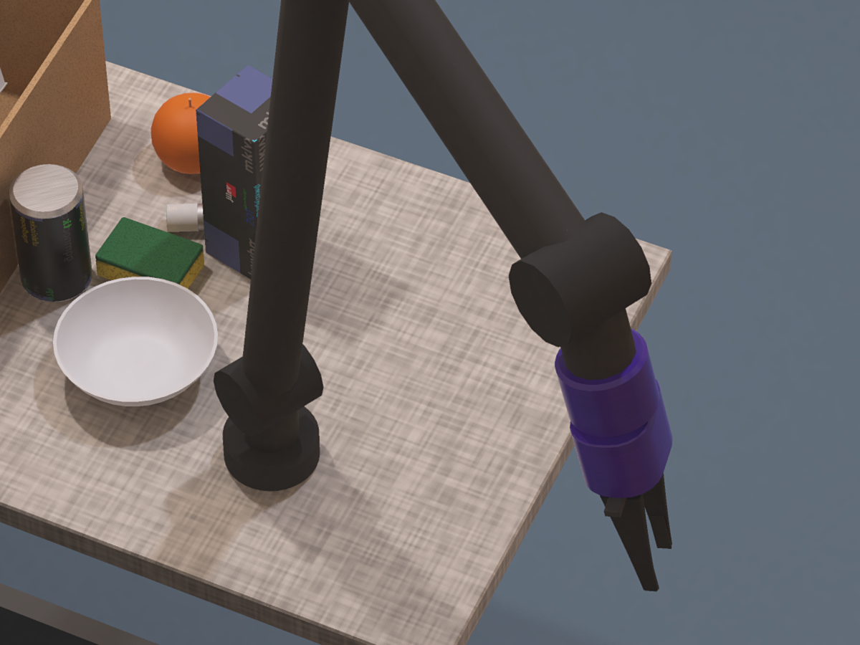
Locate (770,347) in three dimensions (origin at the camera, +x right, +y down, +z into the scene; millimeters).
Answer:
(411, 31, 3870)

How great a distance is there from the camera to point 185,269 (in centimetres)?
293.7

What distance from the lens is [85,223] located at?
290.4cm

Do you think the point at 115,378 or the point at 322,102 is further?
the point at 115,378

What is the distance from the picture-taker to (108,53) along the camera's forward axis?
165.04 inches

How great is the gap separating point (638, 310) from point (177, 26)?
4.700ft

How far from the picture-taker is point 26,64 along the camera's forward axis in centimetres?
307.9

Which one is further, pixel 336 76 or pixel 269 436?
pixel 269 436

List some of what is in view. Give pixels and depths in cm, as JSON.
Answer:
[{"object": "can", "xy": [51, 232], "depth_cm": 287.0}, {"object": "bowl", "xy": [135, 340], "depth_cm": 291.2}]

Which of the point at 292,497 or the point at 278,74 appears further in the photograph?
the point at 292,497

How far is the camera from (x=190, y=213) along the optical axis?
9.798 ft

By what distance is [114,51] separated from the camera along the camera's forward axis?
419.4cm

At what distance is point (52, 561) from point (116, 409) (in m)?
0.828

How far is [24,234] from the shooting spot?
2.881 meters

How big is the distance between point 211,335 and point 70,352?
0.127 m

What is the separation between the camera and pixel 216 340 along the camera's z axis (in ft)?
9.390

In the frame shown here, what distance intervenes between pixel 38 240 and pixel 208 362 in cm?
19.3

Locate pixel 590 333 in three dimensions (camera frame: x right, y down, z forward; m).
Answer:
(0.106, 0.007, 2.133)
